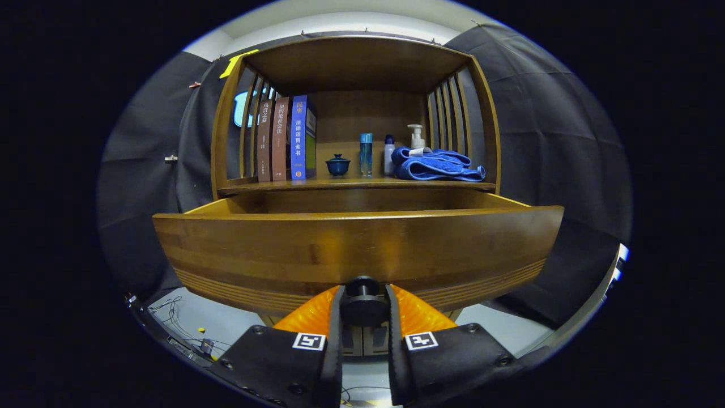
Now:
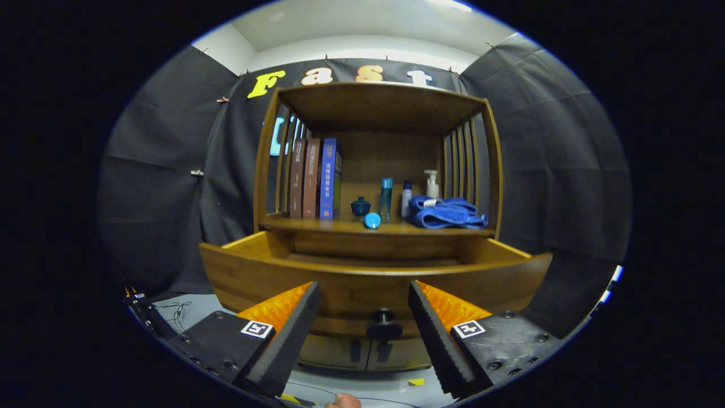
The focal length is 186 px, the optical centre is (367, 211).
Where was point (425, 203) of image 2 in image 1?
[410, 152]
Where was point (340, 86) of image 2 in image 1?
[309, 43]
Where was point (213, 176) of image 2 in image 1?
[187, 158]
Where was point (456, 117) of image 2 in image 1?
[440, 71]
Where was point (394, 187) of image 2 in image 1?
[375, 143]
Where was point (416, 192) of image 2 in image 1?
[399, 146]
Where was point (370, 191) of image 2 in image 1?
[348, 150]
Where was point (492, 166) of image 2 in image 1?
[484, 115]
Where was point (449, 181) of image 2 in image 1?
[436, 137]
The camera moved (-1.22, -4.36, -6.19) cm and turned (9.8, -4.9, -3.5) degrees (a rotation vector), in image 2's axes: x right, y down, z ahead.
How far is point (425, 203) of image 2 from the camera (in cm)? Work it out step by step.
Same point in image 1: (410, 152)
Lens distortion: too large to triangulate
Depth ≈ 41.5 cm
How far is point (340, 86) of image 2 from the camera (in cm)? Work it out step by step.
Same point in image 1: (309, 43)
Lens distortion: too large to triangulate
Depth ≈ 33.2 cm
